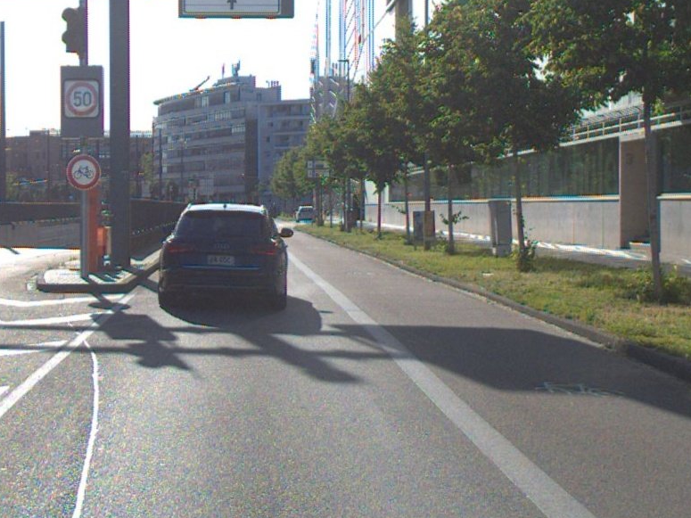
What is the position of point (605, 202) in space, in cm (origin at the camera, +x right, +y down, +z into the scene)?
(771, -160, 4304)

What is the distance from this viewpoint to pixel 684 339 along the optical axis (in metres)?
15.1

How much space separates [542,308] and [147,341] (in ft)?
22.8

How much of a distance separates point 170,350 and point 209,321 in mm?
3464

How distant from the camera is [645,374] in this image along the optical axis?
1351 cm

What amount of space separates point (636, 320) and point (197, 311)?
5.84 m

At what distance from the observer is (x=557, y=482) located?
26.9ft

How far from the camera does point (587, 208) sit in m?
45.4

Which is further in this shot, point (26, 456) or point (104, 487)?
point (26, 456)

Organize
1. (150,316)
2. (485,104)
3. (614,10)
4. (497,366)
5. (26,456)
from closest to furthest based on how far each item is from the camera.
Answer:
1. (26,456)
2. (497,366)
3. (150,316)
4. (614,10)
5. (485,104)

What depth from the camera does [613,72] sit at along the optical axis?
21.2 metres

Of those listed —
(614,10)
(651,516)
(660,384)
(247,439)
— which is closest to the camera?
(651,516)

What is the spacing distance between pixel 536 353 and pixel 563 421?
4.51 m

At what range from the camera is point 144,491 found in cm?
760

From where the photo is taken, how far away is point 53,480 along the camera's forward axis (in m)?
7.91

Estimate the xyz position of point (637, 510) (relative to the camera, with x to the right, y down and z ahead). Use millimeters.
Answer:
(1505, 1235, 7582)

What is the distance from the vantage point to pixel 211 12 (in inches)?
1235

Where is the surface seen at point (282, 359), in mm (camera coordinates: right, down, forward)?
(-614, 924, 13915)

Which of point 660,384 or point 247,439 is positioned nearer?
point 247,439

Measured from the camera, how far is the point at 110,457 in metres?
8.67

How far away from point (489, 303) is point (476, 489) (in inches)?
557

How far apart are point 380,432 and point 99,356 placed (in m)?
4.80

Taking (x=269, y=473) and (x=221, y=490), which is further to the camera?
(x=269, y=473)
